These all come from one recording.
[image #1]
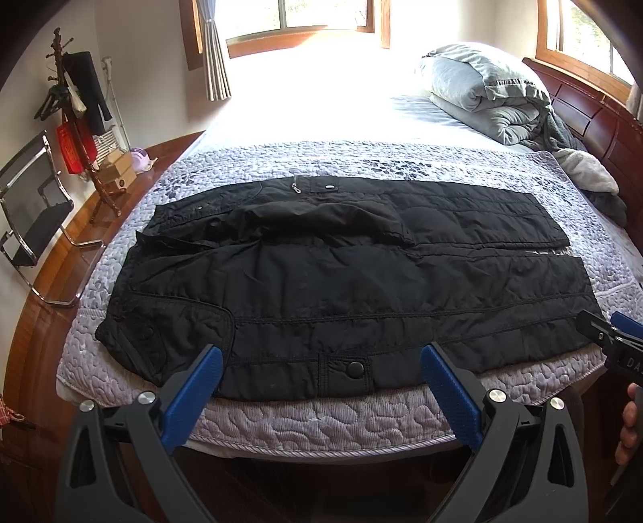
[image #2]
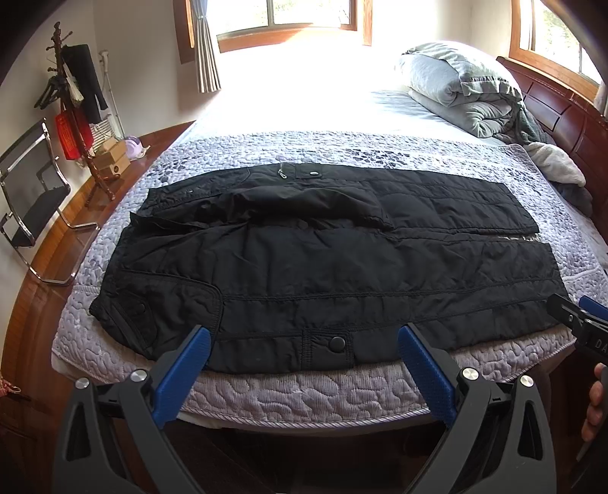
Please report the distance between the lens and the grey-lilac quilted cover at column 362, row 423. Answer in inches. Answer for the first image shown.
8.9
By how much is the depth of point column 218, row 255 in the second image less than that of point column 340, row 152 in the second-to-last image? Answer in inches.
12.4
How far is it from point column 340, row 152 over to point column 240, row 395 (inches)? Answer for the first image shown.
24.9
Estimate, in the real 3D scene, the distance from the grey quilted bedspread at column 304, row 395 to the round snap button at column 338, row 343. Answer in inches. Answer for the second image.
2.8
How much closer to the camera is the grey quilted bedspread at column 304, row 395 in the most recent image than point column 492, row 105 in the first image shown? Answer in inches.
18.7
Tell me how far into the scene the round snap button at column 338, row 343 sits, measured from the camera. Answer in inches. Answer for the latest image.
9.7
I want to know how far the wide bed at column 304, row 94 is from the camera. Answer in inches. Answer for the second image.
42.1
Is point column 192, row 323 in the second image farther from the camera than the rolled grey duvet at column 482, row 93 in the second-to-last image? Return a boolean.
false
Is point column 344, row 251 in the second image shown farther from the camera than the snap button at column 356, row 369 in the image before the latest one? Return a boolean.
true
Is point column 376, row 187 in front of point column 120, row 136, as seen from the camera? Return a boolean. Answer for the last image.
true
